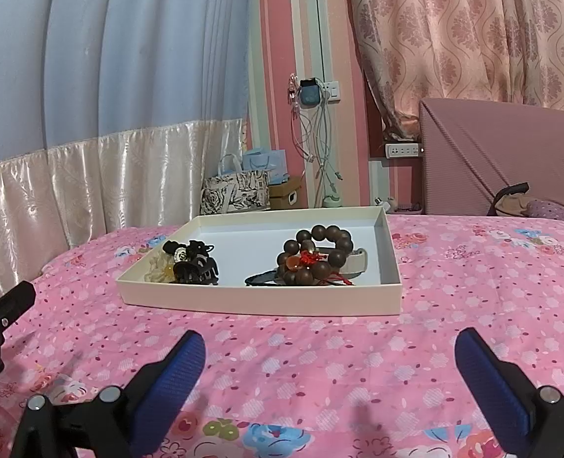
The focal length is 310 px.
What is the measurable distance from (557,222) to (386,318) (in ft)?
1.403

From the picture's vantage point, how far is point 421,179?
4.002ft

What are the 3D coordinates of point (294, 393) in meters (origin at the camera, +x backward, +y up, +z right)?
(-0.194, -0.117, 0.006)

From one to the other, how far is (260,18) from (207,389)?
1498 millimetres

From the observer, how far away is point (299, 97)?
50.45 inches

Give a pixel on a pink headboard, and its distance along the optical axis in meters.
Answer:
(550, 164), 0.936 meters

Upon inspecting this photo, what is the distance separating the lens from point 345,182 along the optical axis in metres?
1.350

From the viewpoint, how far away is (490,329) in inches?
8.18

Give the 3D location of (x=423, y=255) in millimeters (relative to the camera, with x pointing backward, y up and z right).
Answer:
(-355, -33, 177)

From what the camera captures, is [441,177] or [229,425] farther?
[441,177]

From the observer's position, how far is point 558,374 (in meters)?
0.135

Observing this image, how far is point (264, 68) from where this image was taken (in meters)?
1.285

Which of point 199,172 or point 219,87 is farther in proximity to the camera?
point 219,87

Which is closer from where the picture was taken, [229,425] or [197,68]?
[229,425]

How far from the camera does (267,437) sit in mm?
160

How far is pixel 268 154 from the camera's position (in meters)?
1.350

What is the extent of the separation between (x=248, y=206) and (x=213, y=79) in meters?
0.486

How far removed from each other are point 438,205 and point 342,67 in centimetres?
73.1
